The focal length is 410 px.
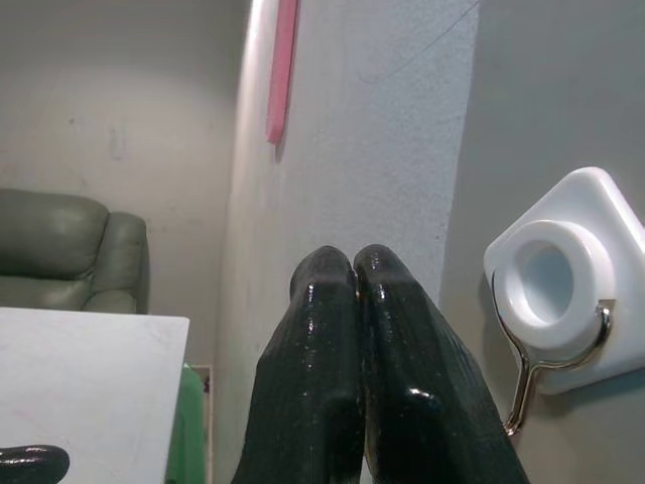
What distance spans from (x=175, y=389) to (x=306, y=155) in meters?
0.464

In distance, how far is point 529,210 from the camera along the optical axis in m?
0.105

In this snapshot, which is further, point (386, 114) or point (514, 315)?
point (386, 114)

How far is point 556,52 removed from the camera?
0.356 feet

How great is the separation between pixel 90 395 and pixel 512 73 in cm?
68.0

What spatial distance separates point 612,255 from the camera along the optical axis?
8.3cm

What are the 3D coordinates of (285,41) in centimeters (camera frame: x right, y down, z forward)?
(-4.7, -25.2, 52.2)

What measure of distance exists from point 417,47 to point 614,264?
0.143 m

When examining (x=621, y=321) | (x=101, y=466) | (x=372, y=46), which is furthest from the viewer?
(x=101, y=466)

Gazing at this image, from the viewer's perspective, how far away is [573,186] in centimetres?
9.3

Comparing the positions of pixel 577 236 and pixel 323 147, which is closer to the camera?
pixel 577 236

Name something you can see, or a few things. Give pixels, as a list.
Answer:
- green sofa [61, 253]

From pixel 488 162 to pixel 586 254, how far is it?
57 millimetres

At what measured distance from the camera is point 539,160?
11.1cm

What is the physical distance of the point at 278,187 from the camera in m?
0.532

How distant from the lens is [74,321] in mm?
881

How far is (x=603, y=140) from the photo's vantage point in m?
0.093

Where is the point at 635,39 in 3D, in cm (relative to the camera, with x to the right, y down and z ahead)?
(6.8, -4.3, 8.8)
